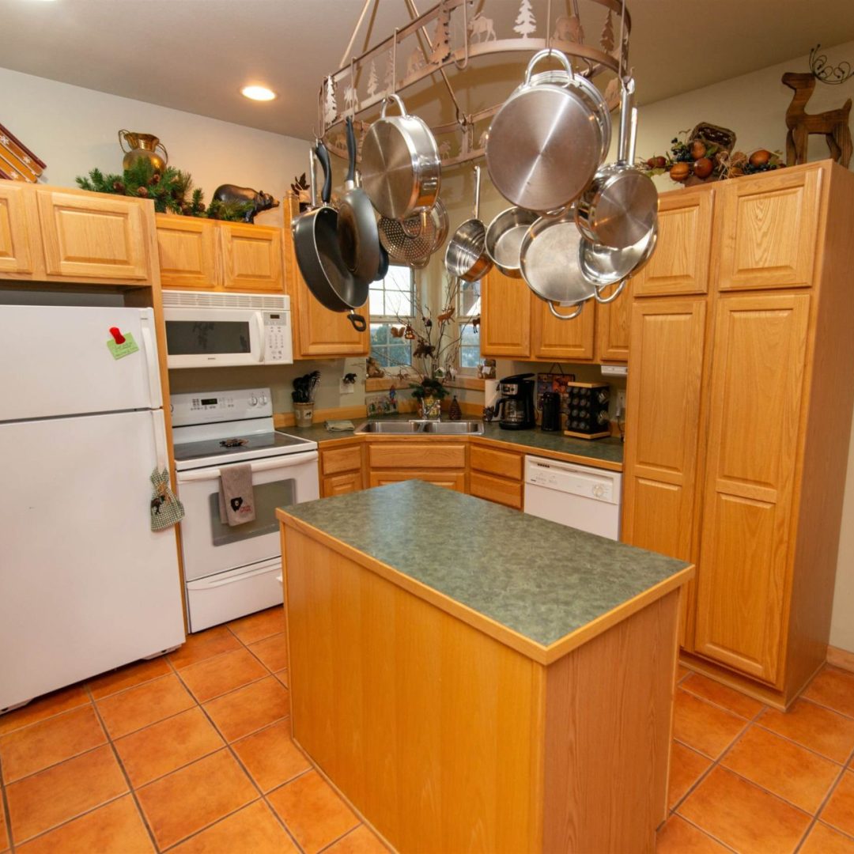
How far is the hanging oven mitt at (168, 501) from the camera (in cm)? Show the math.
Endpoints: (163, 469), (163, 530)
Physical span ≈ 28.1 cm
Span in pixels = 530 - 469 = 61 px
Focal length ≈ 570 px
Distance from the camera = focal length × physical span / span in pixels = 570 × 28.1 / 61 = 262.6 cm
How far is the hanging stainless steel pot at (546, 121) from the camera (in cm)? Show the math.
Endpoints: (587, 80), (507, 201)
Physical span ≈ 29.4 cm
Span in pixels = √((587 - 507)² + (201 - 80)²) = 145 px
Distance from the camera = focal length × physical span / span in pixels = 570 × 29.4 / 145 = 115.6 cm
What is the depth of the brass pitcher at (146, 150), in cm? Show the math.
Endpoints: (122, 150), (166, 150)
Physical span ≈ 22.1 cm
Span in pixels = 166 - 122 = 44 px
Distance from the camera = focal length × physical span / span in pixels = 570 × 22.1 / 44 = 286.3 cm
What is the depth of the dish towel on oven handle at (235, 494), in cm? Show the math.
Endpoints: (234, 464), (239, 525)
Physical span ≈ 31.5 cm
Span in pixels = √((239 - 234)² + (525 - 464)²) = 61 px
Distance from the camera = focal length × physical span / span in pixels = 570 × 31.5 / 61 = 294.3 cm
